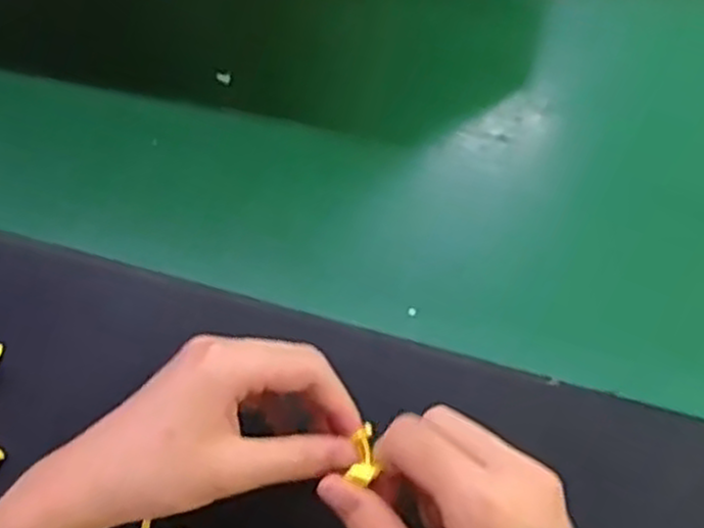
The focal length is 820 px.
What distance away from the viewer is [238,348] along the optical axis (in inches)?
14.24

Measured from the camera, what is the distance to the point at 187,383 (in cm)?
35.7

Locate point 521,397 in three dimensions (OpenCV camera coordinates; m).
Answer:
(0.092, 0.076, 0.474)

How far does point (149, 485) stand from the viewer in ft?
1.139

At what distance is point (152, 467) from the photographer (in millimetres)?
348

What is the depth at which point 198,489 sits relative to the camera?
1.166ft

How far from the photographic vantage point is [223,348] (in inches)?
14.21

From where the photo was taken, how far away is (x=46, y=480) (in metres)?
0.346

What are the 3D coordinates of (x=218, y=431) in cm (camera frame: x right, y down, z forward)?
(-6.0, 7.6, 35.8)

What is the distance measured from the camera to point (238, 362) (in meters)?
0.361

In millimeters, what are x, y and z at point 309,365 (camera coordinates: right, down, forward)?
(-20, 46, 371)

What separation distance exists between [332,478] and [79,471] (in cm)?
11.4

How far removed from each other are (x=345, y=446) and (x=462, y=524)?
6.1cm

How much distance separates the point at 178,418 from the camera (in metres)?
0.353
